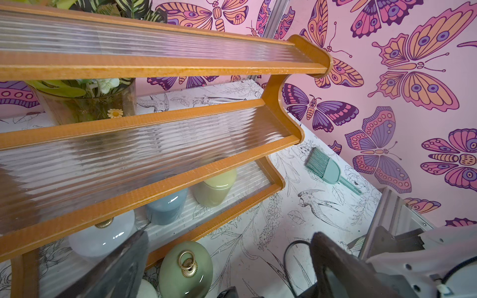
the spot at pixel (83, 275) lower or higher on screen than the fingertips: lower
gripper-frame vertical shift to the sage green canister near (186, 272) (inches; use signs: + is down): 6.2
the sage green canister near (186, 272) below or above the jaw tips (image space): below
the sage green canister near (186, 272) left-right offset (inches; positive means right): -2.4
